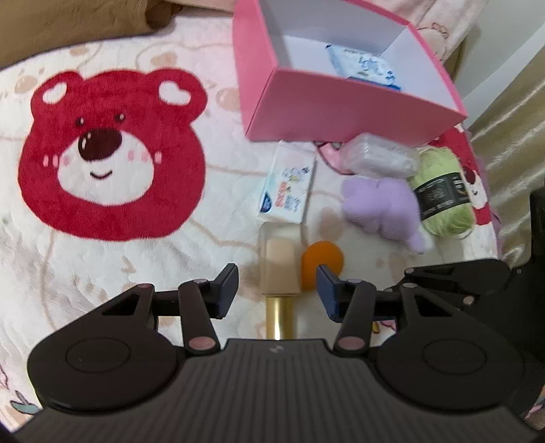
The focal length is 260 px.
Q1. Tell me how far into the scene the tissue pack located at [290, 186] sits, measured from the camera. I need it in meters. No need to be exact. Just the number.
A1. 0.24

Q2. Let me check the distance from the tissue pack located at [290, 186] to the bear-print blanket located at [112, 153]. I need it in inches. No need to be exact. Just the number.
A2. 7

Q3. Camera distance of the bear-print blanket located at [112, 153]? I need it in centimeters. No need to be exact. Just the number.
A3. 21

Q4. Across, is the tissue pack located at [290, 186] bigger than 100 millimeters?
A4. no

